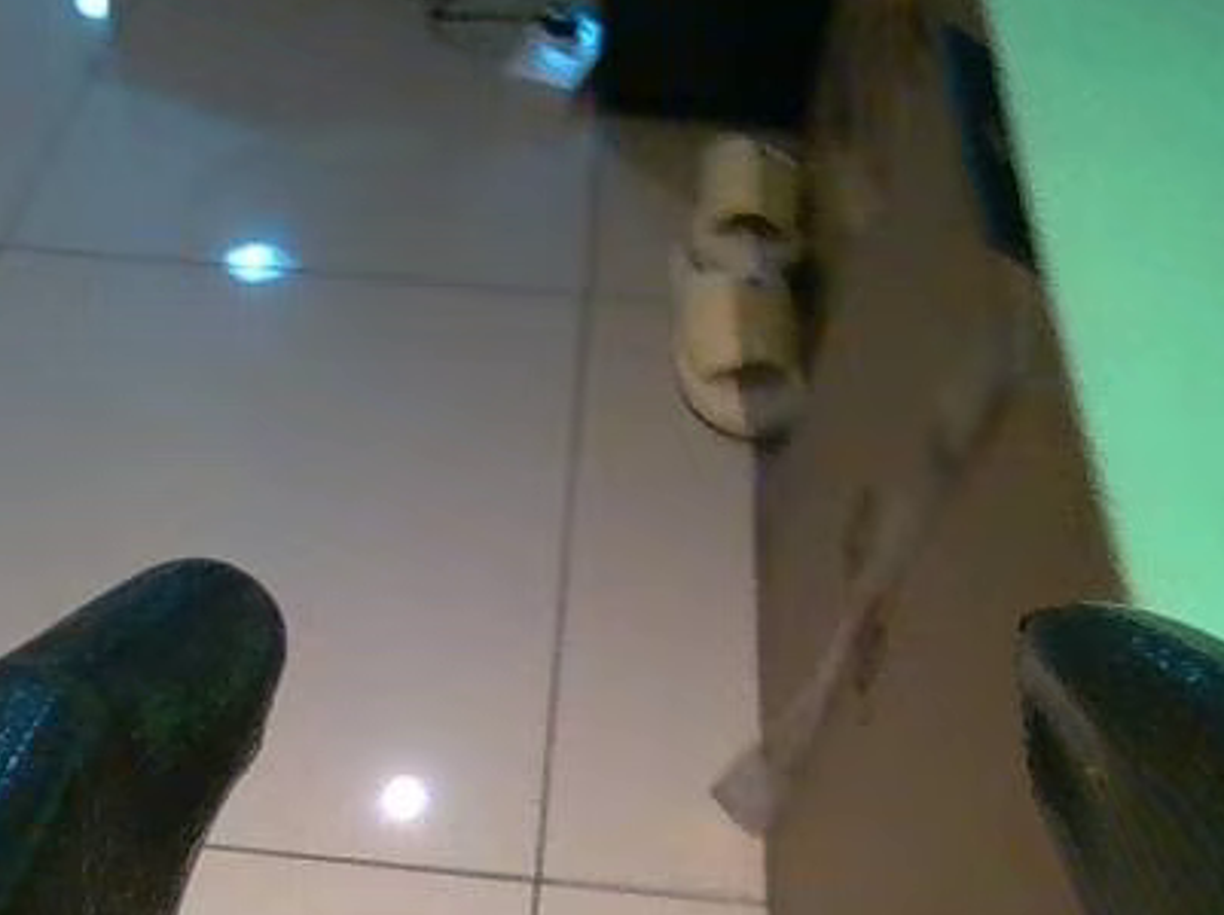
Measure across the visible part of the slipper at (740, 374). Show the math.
Real span: about 13.6 cm
Edges: (740, 272), (740, 437)
Apparent span = 437 - 272 = 165 px
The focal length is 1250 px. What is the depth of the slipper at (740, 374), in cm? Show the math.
Distance from the camera = focal length * real span / apparent span = 1250 * 13.6 / 165 = 103.0 cm
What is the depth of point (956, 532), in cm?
48.5
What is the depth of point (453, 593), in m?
0.912
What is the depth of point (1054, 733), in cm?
9.8
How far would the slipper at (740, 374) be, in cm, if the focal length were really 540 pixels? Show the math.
Distance from the camera = focal length * real span / apparent span = 540 * 13.6 / 165 = 44.5 cm
